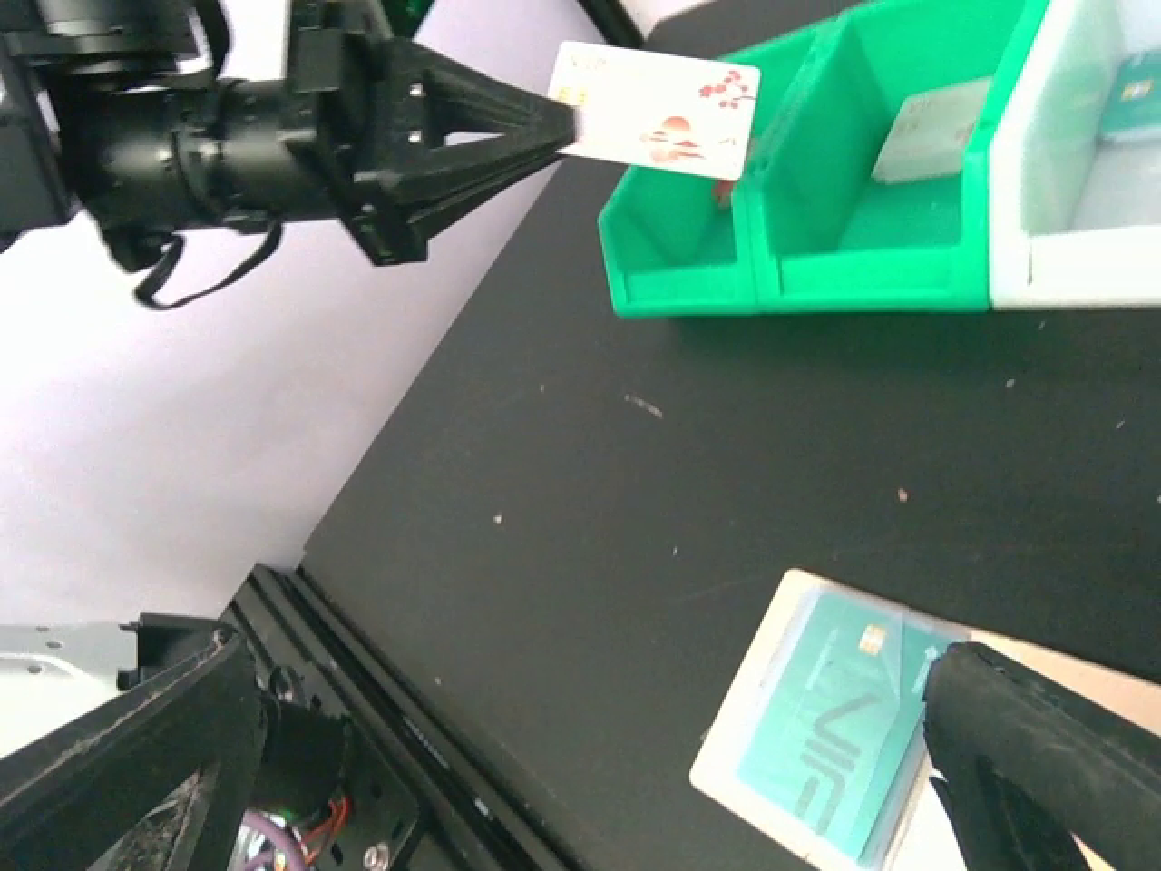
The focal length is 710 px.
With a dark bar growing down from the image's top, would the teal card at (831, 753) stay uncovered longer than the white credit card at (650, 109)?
yes
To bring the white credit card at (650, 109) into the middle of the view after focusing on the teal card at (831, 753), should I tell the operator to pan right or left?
left
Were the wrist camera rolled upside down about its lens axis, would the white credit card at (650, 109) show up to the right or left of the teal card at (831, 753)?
right
